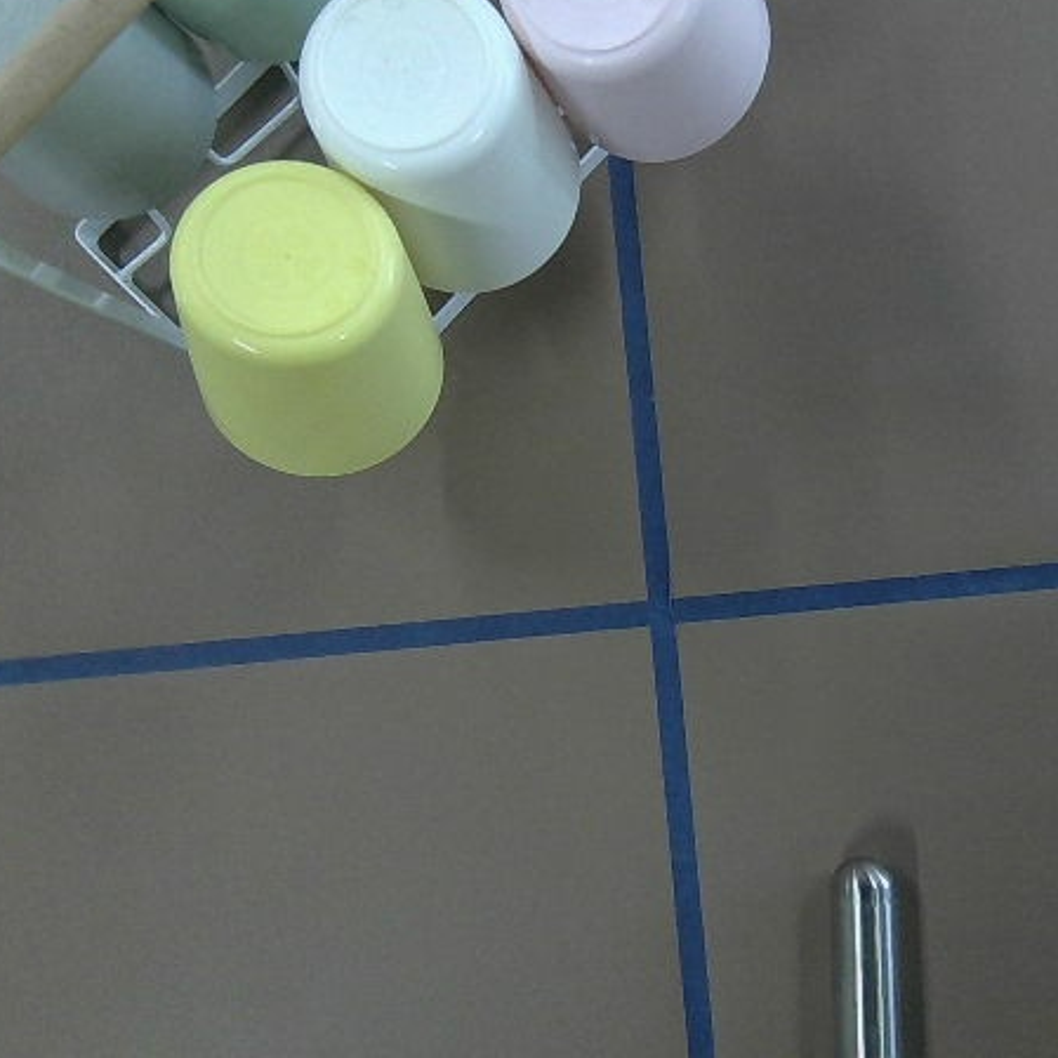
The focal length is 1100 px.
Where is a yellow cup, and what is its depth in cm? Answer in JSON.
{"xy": [314, 340], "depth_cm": 27.9}
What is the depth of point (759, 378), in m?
0.430
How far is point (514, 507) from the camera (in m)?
0.427
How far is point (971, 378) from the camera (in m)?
0.429
